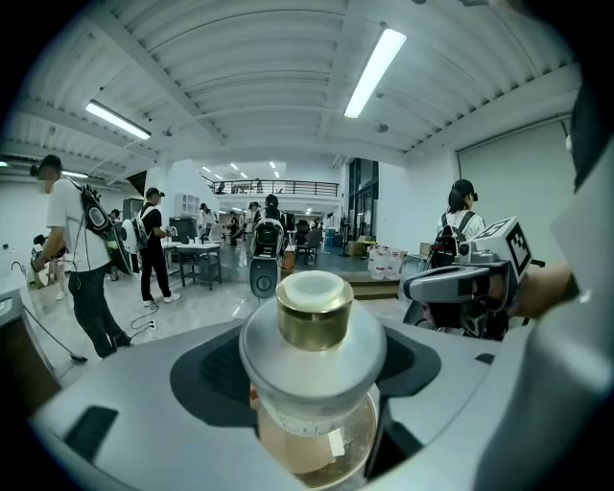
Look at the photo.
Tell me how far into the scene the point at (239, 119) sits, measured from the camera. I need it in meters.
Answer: 1.810 m
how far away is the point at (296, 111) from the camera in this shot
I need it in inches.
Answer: 68.7 in
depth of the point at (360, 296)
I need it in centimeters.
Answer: 226.4 cm
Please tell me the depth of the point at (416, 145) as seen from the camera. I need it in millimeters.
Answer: 2159 mm
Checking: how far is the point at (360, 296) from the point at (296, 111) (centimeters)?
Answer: 311.9 cm
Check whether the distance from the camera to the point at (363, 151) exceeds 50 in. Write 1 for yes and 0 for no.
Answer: 1
